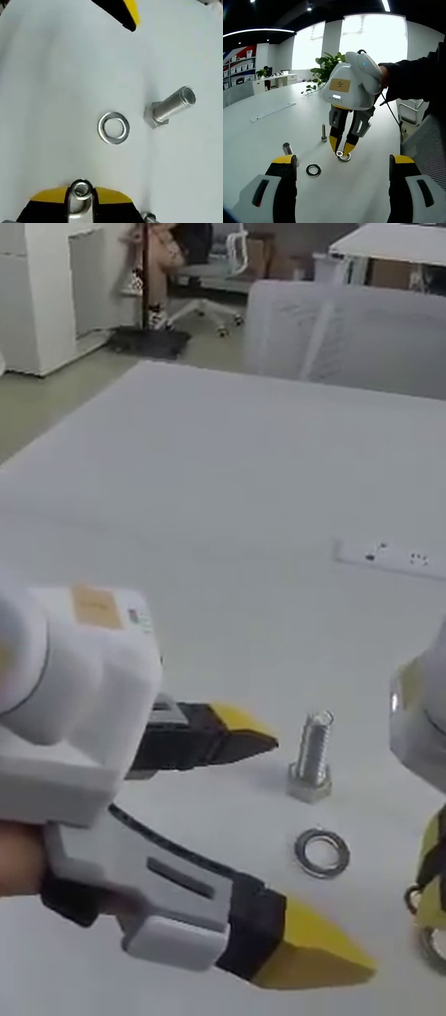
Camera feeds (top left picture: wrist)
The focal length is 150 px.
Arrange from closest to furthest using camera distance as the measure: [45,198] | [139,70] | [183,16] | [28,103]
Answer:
[45,198] < [28,103] < [139,70] < [183,16]

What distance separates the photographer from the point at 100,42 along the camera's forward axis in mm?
199

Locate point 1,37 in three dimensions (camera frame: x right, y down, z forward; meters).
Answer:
(-0.159, -0.121, 0.171)

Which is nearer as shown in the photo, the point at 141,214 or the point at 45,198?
the point at 45,198

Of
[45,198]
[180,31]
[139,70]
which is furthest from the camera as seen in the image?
[180,31]

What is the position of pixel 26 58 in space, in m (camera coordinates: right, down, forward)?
(-0.106, -0.071, 0.167)

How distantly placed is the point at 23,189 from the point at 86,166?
0.071 m

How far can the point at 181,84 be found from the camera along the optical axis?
0.210 meters

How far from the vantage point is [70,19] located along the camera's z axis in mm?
206

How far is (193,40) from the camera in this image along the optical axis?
0.867 feet

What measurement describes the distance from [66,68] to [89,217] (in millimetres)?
171

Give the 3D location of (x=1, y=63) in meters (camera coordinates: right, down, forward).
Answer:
(-0.142, -0.069, 0.158)

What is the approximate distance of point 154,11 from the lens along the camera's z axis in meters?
0.265

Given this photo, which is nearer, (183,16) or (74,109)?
(74,109)

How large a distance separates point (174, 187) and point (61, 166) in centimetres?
13.8

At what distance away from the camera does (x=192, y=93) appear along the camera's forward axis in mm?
123

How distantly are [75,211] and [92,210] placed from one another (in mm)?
17

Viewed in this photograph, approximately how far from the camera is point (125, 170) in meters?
0.154

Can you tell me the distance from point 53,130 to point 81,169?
0.050 m

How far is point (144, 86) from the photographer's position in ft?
0.628

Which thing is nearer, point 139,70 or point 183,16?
point 139,70

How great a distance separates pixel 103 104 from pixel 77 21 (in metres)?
0.143

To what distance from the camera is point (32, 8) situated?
202 mm
